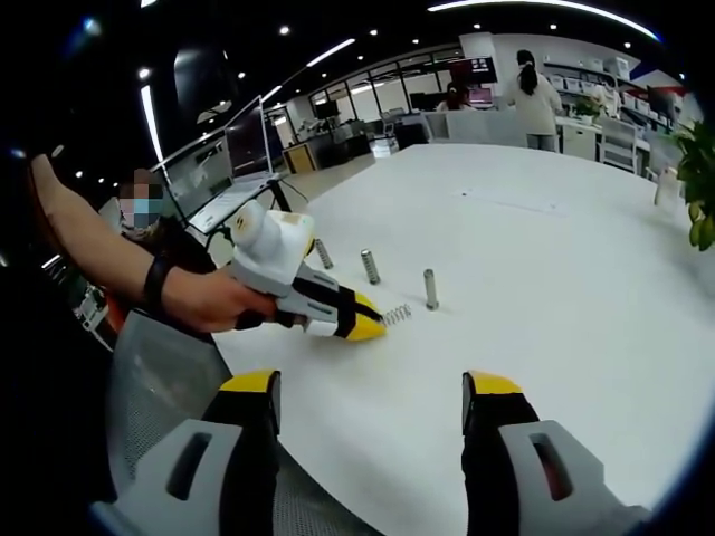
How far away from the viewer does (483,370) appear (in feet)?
0.68

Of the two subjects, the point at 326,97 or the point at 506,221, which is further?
the point at 326,97

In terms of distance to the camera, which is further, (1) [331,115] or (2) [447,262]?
(1) [331,115]

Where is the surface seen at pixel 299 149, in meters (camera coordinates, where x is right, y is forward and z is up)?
(-1.470, 4.547, 2.718)

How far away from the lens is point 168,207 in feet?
12.76

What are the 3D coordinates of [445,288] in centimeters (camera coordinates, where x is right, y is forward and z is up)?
(10.8, 31.2, -2.2)

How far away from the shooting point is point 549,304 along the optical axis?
0.766 ft

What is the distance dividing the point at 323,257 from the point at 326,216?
0.25m

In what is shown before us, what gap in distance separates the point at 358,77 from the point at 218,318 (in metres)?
6.52

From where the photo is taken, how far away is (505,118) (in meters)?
0.92

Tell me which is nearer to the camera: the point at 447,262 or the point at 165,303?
the point at 165,303

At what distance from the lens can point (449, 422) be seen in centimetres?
17.8

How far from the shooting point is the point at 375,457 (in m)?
0.17

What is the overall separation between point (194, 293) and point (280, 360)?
6.02 inches

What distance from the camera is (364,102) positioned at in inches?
189.14

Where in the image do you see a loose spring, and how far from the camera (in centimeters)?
(397, 314), 30.1 centimeters

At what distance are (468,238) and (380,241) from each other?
16.5cm

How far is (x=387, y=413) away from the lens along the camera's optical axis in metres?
0.20
